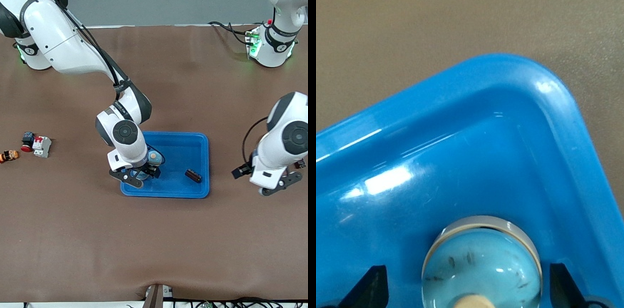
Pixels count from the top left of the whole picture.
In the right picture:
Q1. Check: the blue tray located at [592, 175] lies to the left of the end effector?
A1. No

